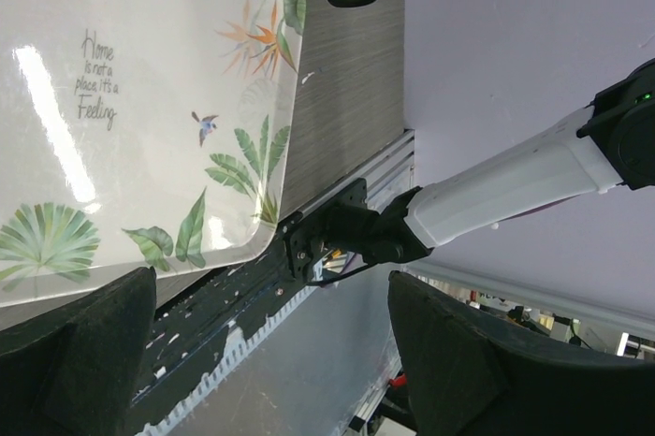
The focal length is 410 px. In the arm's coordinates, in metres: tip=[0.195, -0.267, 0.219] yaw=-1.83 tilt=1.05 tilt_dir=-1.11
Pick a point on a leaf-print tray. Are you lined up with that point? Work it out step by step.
Leaf-print tray: pixel (86, 114)
Where the gripper would land if it went straight down: (38, 204)
Error right in the image ~ 0.038 m
Error up in the image ~ 0.058 m
Image right, in the arm's axes = (cos(yaw), sin(yaw)) = (cos(-1.83), sin(-1.83)) = (-0.256, -0.967)
Image up, in the arm's axes = (-sin(yaw), cos(yaw)) = (0.967, -0.256)
Move = error right * image right + error up * image up = 0.038 * (-0.256, -0.967) + 0.058 * (0.967, -0.256) = (0.046, -0.052) m
Goal = tip + move = (0.195, -0.267) + (0.046, -0.052) = (0.241, -0.319) m
Distance to move = sqrt(0.046**2 + (-0.052)**2) = 0.069 m
Lined up (within 0.02 m)? 0.069 >= 0.02, so no
